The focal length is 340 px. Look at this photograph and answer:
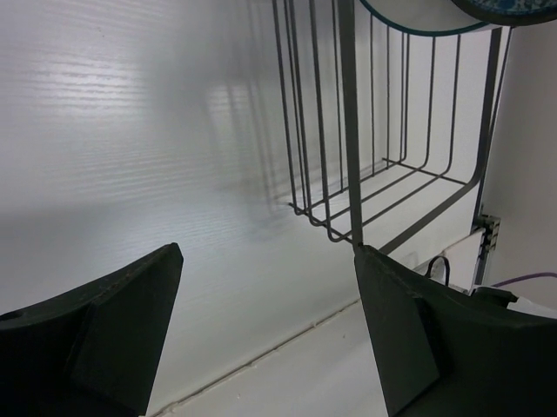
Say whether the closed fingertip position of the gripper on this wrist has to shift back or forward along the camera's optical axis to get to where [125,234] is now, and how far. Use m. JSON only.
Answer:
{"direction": "forward", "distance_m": 0.099}

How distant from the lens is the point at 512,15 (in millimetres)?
252

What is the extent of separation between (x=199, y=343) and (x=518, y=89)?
0.954 metres

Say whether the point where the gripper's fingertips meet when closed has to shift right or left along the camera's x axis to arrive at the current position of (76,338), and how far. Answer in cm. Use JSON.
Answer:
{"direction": "left", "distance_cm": 3.9}

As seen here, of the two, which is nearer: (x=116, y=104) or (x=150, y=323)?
(x=150, y=323)

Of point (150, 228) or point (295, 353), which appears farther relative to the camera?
point (295, 353)

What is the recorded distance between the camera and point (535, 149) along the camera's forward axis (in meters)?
0.846

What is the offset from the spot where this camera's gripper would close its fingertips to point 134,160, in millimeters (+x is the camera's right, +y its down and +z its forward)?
(-98, -53, 92)

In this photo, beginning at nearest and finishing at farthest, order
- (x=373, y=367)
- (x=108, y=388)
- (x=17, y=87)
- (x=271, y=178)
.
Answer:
(x=108, y=388) < (x=17, y=87) < (x=271, y=178) < (x=373, y=367)

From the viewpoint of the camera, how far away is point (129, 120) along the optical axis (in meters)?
0.233

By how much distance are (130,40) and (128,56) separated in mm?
11

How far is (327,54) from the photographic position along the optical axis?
0.341 m

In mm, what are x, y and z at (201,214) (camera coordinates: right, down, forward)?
(-68, 4, 289)

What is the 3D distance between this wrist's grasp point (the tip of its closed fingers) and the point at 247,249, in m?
0.187

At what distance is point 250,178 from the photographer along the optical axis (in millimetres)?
315

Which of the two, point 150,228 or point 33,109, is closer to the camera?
point 33,109

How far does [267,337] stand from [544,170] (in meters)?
0.847

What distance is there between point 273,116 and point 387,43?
0.623 feet

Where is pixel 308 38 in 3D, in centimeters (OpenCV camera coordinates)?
(2.5, -16.2, 32.1)

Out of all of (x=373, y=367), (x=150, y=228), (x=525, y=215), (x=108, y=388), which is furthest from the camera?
(x=525, y=215)

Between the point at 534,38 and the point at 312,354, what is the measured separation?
89.9cm

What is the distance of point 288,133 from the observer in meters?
0.331

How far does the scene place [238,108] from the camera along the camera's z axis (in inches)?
11.36

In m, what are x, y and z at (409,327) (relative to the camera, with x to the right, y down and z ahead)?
(0.034, 0.032, 0.091)

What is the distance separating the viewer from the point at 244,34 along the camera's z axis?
0.276 meters

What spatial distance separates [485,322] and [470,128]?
0.674 metres

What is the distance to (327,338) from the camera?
46.1 cm
